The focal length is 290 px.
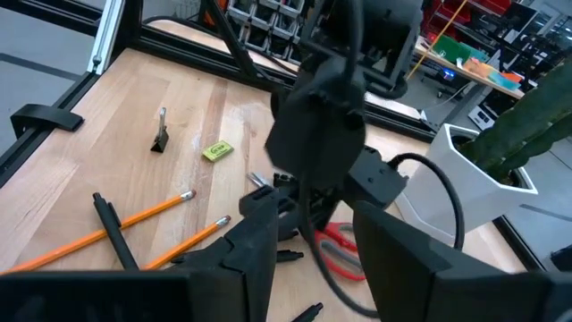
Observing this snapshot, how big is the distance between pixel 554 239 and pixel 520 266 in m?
2.658

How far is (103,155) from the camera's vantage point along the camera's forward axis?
1.071 feet

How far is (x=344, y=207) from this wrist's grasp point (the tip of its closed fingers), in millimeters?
325

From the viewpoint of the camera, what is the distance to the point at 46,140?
0.313m

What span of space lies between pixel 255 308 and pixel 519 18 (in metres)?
4.819

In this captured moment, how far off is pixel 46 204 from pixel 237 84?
1.220 ft

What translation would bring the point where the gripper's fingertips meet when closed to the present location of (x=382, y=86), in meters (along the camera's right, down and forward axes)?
(0.057, -0.073, 0.097)

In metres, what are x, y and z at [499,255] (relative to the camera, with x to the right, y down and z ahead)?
(0.356, 0.156, 0.481)

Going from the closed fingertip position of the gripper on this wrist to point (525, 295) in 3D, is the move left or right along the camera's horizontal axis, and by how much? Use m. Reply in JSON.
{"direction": "right", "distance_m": 0.021}

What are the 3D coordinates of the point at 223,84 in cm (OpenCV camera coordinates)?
(-11.9, -14.5, 54.0)

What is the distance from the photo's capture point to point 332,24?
204 millimetres

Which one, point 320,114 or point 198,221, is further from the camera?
point 198,221

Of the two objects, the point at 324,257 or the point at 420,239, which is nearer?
the point at 420,239

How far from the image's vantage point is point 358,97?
0.545 ft

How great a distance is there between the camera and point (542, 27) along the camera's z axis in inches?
141.14

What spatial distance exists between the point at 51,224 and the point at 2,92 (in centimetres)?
167.6

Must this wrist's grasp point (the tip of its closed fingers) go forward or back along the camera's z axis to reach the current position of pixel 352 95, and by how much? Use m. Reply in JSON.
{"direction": "forward", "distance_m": 0.055}

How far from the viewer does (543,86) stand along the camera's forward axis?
0.332 meters

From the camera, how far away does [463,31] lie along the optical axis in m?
3.614

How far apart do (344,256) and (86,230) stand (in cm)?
27.4

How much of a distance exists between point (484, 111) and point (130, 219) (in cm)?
426.3

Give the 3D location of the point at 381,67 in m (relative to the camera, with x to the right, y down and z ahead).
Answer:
(0.066, -0.067, 0.204)

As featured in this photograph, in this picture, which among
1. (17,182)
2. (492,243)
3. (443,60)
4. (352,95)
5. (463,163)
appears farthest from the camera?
(443,60)

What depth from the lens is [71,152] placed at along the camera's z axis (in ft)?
1.028

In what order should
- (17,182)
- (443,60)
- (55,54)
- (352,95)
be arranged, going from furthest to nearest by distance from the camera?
(443,60)
(55,54)
(17,182)
(352,95)

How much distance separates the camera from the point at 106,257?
0.253 meters
